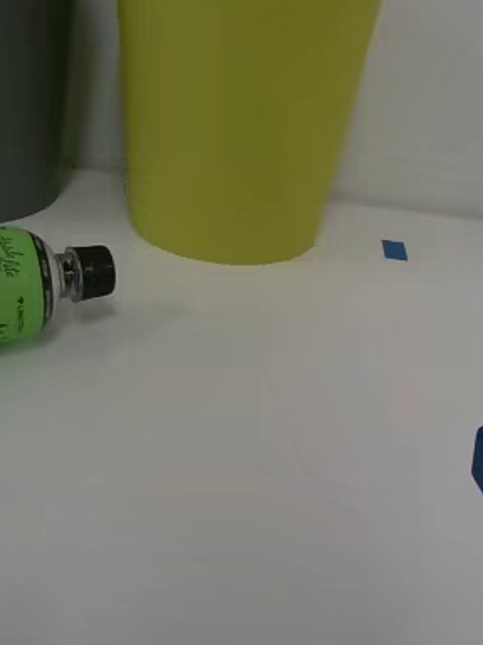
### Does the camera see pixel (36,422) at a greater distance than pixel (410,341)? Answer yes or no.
No

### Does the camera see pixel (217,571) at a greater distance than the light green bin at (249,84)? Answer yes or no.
No

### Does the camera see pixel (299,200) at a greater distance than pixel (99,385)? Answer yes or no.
Yes

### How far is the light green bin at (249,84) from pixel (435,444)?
242 millimetres

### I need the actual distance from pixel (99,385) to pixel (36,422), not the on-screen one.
41 millimetres

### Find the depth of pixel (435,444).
341 millimetres

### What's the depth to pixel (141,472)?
300 millimetres

